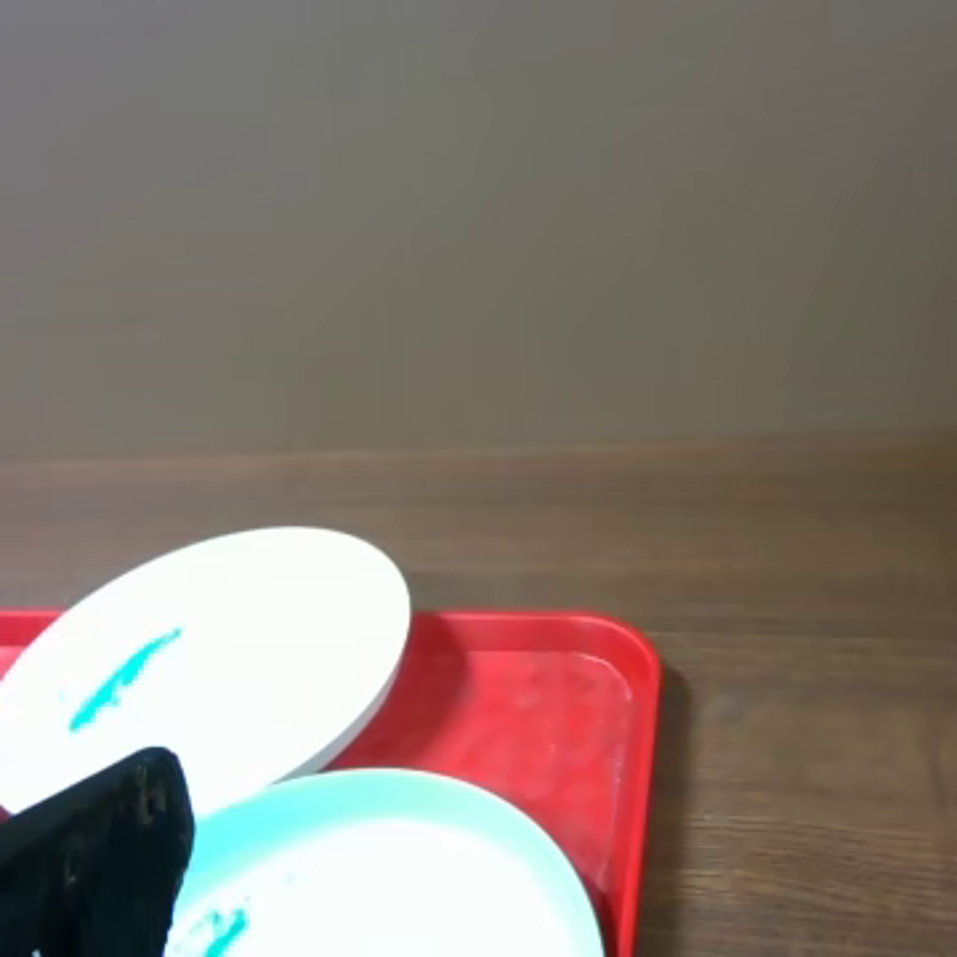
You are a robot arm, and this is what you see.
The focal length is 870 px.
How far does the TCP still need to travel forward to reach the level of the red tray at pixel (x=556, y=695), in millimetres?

236

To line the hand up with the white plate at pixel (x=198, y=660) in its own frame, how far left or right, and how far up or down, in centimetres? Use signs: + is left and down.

+19.7, +18.1

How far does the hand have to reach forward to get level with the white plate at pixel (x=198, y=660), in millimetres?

266

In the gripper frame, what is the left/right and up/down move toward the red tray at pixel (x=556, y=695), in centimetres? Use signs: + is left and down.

+2.2, +17.6

